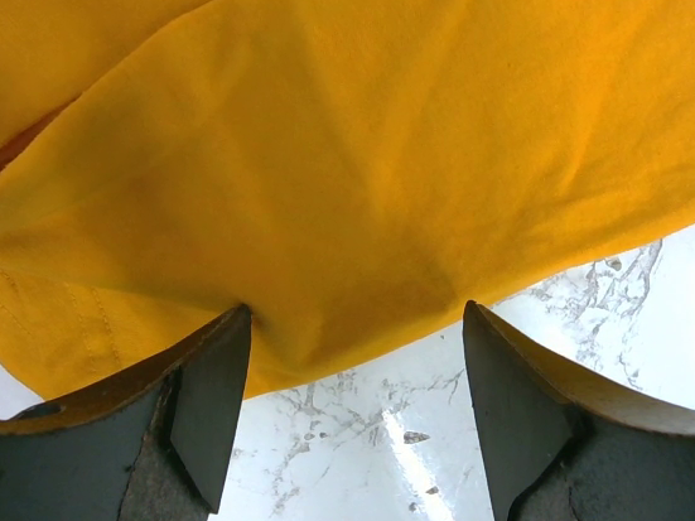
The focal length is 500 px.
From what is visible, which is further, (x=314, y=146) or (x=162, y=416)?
(x=314, y=146)

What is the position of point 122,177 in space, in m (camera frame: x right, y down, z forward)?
(-0.062, -0.023, 0.138)

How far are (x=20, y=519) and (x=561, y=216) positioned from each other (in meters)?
0.159

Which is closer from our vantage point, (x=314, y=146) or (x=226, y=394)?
(x=226, y=394)

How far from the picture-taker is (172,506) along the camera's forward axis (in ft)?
0.292

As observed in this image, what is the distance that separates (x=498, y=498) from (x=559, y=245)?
9.0 cm

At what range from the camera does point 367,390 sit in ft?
0.622

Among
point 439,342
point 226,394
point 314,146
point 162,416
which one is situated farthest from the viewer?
point 439,342

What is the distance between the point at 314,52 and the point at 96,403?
0.101m

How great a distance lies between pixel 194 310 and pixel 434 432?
10.9cm

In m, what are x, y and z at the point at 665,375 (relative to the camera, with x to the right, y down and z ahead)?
(0.134, 0.049, 0.204)

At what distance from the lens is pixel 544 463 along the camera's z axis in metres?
0.084

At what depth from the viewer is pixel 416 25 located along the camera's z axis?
0.134 metres

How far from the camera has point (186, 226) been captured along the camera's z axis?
147 millimetres

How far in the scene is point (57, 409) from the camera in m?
0.076

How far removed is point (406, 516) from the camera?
0.222 m

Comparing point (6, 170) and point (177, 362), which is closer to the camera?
point (177, 362)

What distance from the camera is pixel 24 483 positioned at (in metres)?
0.054

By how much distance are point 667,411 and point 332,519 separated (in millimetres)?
180

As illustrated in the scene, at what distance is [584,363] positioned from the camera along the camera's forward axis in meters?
0.196

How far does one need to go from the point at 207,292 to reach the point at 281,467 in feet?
0.288

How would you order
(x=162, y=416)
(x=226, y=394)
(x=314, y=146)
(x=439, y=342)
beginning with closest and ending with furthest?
(x=162, y=416) → (x=226, y=394) → (x=314, y=146) → (x=439, y=342)

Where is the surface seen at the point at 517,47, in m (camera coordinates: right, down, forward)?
(0.049, -0.061, 0.139)
